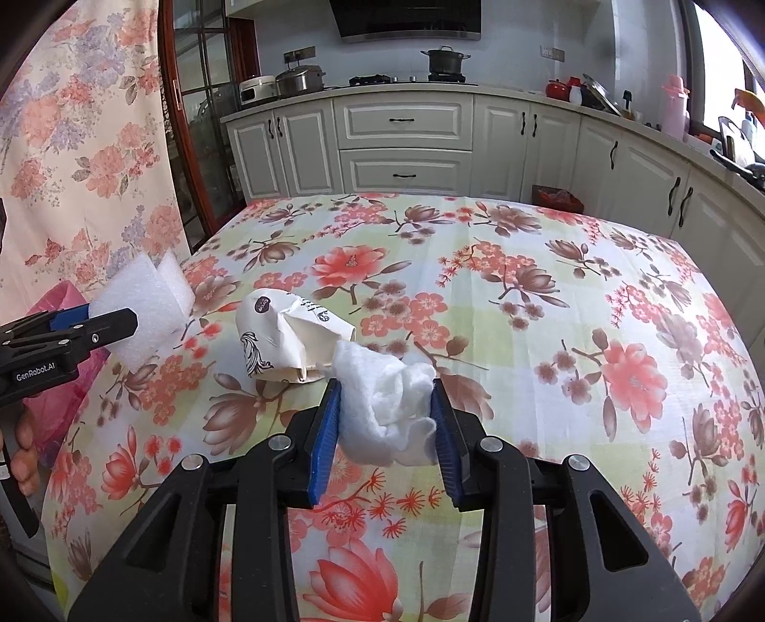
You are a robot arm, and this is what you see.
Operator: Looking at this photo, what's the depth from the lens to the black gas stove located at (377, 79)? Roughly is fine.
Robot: About 1288mm from the camera.
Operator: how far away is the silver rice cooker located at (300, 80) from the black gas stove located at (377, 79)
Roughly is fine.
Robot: Around 462mm, point to point.
